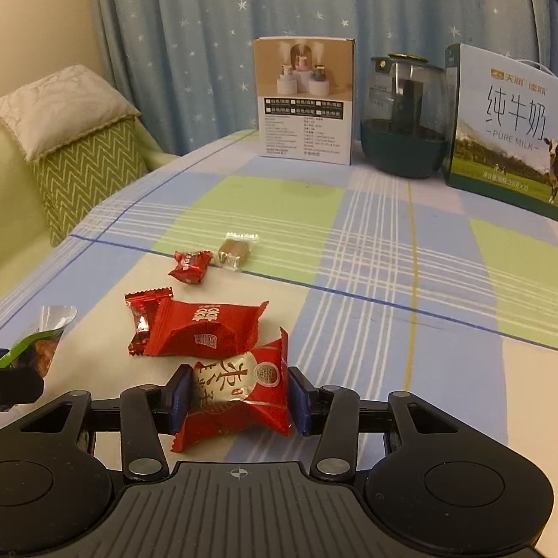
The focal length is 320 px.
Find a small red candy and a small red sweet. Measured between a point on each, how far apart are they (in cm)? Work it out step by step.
Small red candy: at (190, 270), depth ≈ 23.1 cm
Small red sweet: at (143, 303), depth ≈ 20.6 cm
Gap across the image ≈ 3.7 cm
Depth gap = 23.1 - 20.6 = 2.5 cm
Straight-line distance = √(gap across the image² + depth gap²) = √(3.7² + 2.5²) = 4.5 cm
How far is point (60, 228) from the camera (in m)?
0.958
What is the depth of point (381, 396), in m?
0.156
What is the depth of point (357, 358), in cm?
17.7
